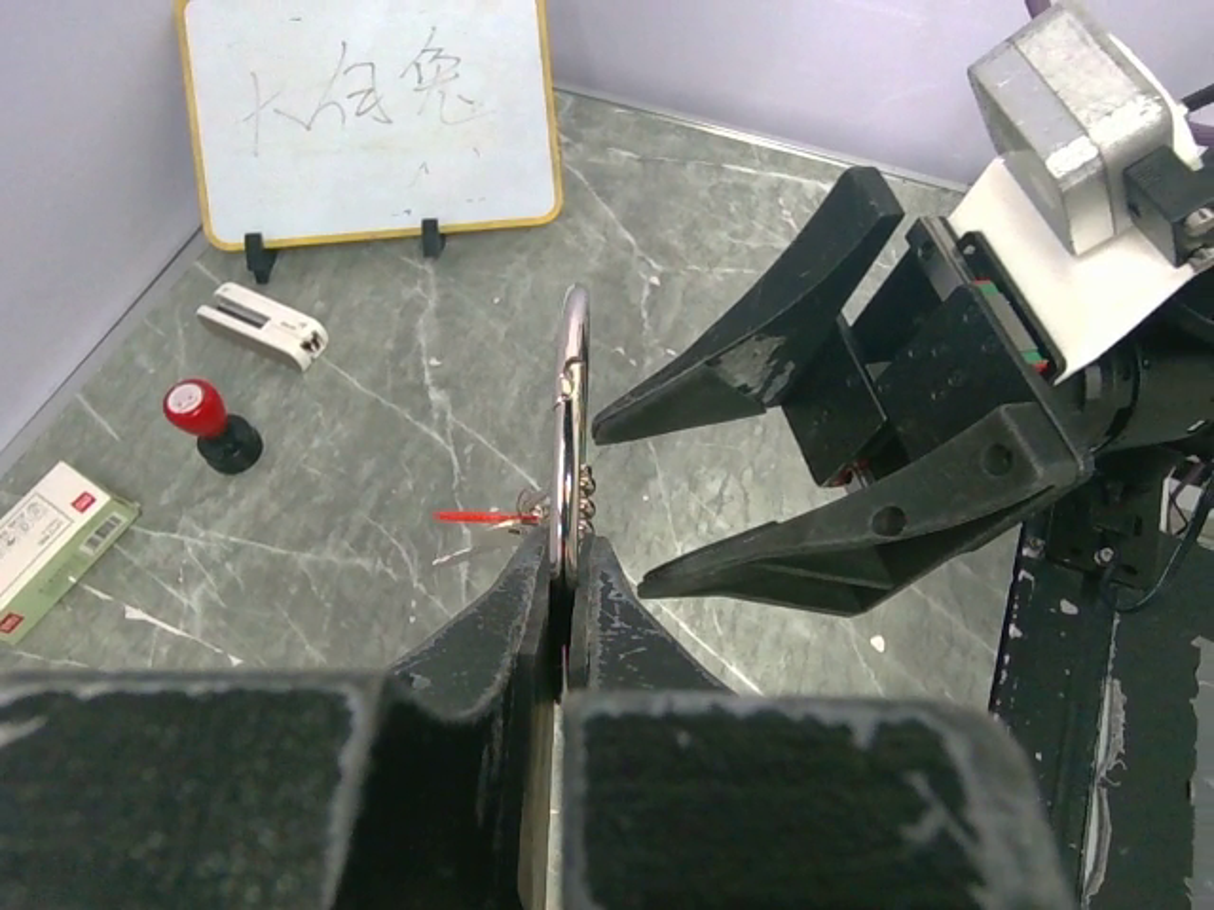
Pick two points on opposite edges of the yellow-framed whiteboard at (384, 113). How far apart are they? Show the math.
Physical size ~ 29.8 cm
Opposite edges: (191, 126), (553, 102)
Size in the image = sqrt((553 - 191)**2 + (126 - 102)**2) = 363 px
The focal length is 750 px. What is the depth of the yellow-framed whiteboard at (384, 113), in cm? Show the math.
Depth = focal length * physical size / size in the image = 750 * 29.8 / 363 = 61.6 cm
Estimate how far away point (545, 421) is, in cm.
56.3
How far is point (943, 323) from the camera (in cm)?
20.7
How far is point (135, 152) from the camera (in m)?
0.605
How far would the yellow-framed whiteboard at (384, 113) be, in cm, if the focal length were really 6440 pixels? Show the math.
Depth = focal length * physical size / size in the image = 6440 * 29.8 / 363 = 528.7 cm
